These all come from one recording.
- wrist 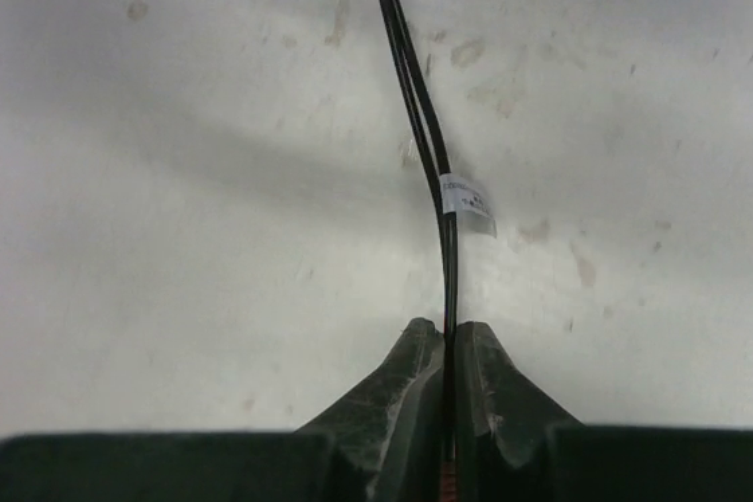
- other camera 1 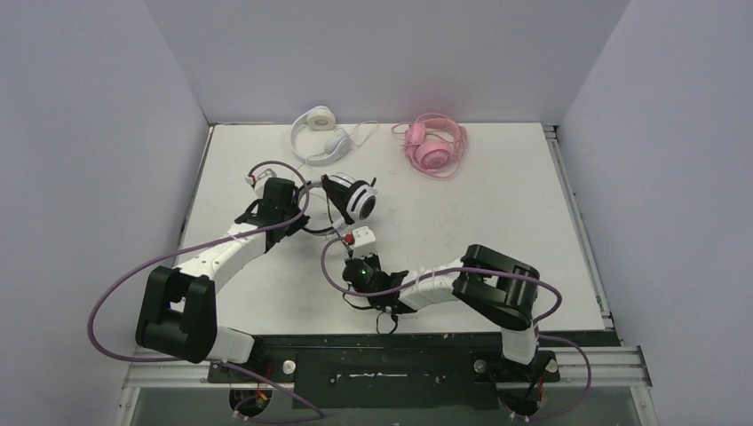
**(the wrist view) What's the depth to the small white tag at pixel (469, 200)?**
It's 158 mm away.

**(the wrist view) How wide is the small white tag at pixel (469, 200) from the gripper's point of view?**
13 mm or so.

